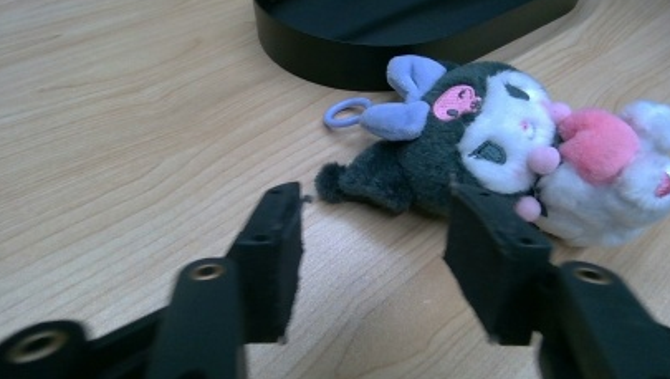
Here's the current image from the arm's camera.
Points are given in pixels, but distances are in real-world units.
Q1. Work out how far the spot at pixel (546, 363) is from the spot at pixel (358, 323). No need to be exact. Tell me briefly.
A1. It's about 8cm.

Q2. what depth is the spot at pixel (273, 184) at
No need to be exact. Tell me briefly.
A2. Maybe 17cm.

Q3. How much distance separates the camera from the spot at pixel (586, 187)? No need to be exact. Tell me briefly.
A3. Maybe 13cm.

Q4. Compare the depth of the spot at pixel (358, 323) and the spot at pixel (546, 363); which is closer to the camera? Tell me briefly.
A4. The spot at pixel (546, 363) is in front.

Q5. distance from the spot at pixel (473, 353) to the spot at pixel (136, 242)? No need to be exact. Tell me briefly.
A5. Best guess: 14cm.

Q6. In this image, which is closer: the spot at pixel (473, 353) or the spot at pixel (20, 240)? Tell me briefly.
A6. The spot at pixel (473, 353).

Q7. What is the depth value of the spot at pixel (136, 242)? No need to be exact. Tell me briefly.
A7. Roughly 15cm from the viewpoint.

